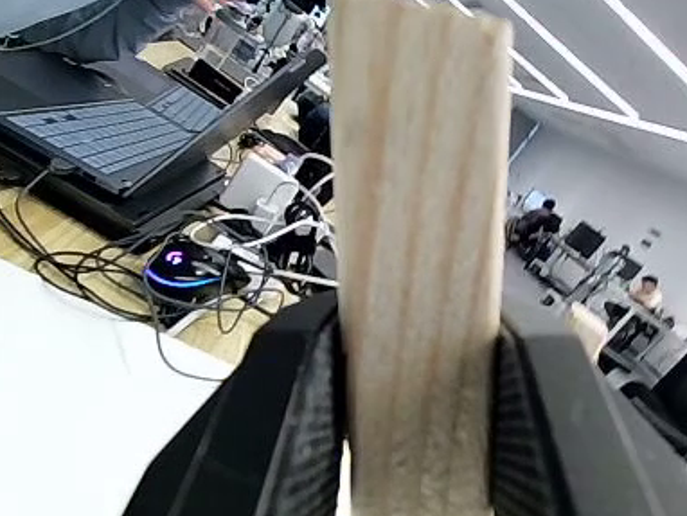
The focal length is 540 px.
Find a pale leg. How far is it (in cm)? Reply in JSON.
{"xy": [410, 187], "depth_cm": 7.4}
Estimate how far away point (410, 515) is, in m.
0.09
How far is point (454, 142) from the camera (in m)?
0.07
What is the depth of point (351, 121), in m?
0.07
